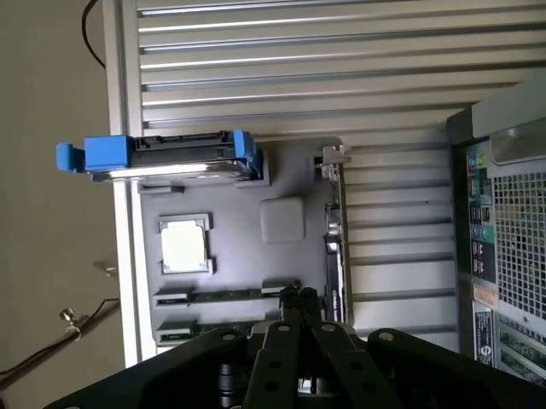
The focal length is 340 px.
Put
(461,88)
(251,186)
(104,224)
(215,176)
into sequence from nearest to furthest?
(215,176)
(251,186)
(461,88)
(104,224)

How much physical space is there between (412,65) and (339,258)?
0.741ft

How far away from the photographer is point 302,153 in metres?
0.349

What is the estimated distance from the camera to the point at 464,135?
313 mm

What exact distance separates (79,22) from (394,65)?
134.5 cm

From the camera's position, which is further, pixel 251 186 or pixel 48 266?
pixel 48 266

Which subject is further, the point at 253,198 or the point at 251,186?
the point at 253,198

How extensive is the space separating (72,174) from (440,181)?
1.282 m

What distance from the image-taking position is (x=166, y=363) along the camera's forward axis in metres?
0.087

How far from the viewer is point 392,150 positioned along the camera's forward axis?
353 millimetres

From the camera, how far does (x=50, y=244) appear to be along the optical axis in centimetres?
123.9

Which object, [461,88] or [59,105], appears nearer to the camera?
[461,88]

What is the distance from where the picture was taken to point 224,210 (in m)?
0.351

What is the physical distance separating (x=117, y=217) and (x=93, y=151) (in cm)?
17.9

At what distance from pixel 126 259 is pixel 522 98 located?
384mm

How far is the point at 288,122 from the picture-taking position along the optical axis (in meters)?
0.357

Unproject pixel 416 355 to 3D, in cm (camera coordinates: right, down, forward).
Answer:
(4.0, 4.1, 9.3)

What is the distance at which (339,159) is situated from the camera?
0.231 m

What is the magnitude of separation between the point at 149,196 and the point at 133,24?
18.8 centimetres

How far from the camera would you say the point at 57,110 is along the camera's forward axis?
49.06 inches

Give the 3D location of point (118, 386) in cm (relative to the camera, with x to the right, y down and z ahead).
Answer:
(-3.6, 4.1, 7.7)

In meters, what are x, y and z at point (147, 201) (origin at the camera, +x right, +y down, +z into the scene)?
(-0.132, -0.007, 0.354)

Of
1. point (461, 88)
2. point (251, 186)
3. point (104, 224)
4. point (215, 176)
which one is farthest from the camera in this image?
point (104, 224)
